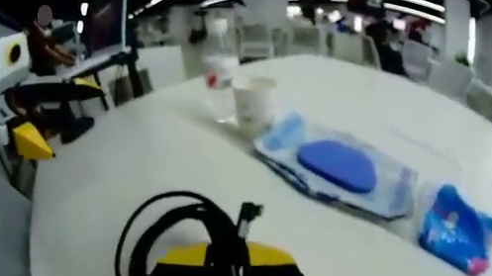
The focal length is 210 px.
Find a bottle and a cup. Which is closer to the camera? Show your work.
Bottle: at (221, 63), depth ≈ 30.9 cm
Cup: at (254, 92), depth ≈ 26.7 cm
Comparison: 26.7 < 30.9
Answer: cup
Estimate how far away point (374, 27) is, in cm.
124.8
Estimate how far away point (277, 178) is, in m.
0.241
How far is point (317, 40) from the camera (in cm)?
228.3
